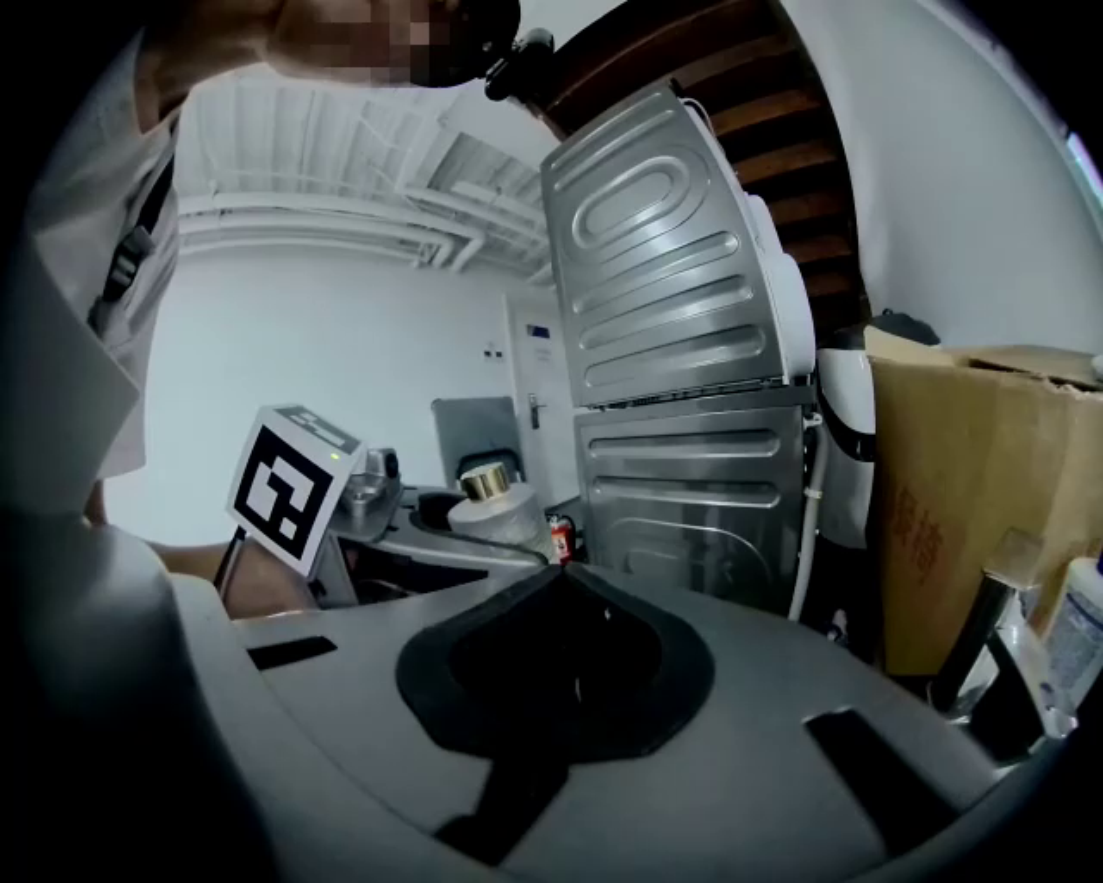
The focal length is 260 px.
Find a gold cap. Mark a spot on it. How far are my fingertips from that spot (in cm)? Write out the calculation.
Where the fingertips would meet: at (545, 560), depth ≈ 10.7 cm
Gold cap: at (485, 483), depth ≈ 16.3 cm
Forward = object depth − fingertip depth = 16.3 − 10.7 = 5.6 cm
Right of the fingertips ≈ -4.2 cm
Down from the fingertips ≈ -2.3 cm
Straight-line distance = √(forward² + right² + down²) = √(5.6² + (-4.2)² + (-2.3)²) = 7.4 cm
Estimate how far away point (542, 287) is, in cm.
252.5
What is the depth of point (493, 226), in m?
1.65
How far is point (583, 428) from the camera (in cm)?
64.0
